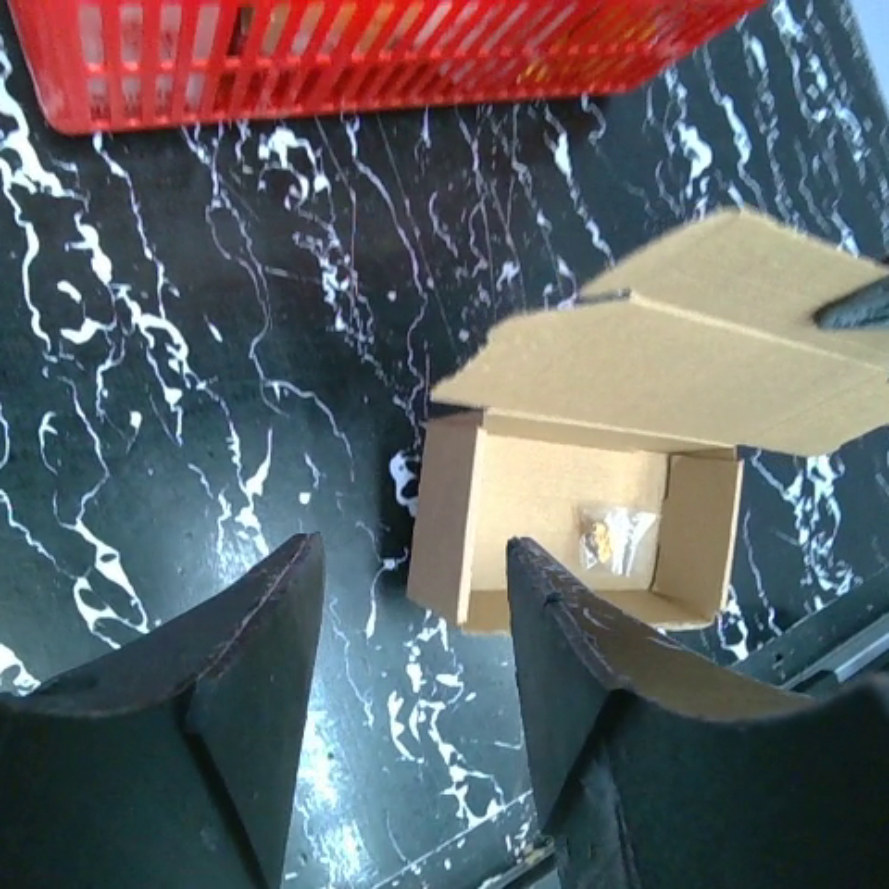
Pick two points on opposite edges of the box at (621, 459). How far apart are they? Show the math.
True size ~ 22.2 cm
Endpoints: (440, 614), (857, 258)
Apparent size = sqrt((857 - 440)**2 + (614 - 258)**2) = 548 px
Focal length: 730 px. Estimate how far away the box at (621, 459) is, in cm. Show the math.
Distance from the camera = focal length * true size / apparent size = 730 * 22.2 / 548 = 29.6 cm
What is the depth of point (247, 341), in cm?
37.3
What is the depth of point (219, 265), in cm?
37.2
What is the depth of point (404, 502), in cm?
39.6
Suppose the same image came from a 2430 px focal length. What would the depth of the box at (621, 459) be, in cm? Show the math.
Distance from the camera = focal length * true size / apparent size = 2430 * 22.2 / 548 = 98.4 cm
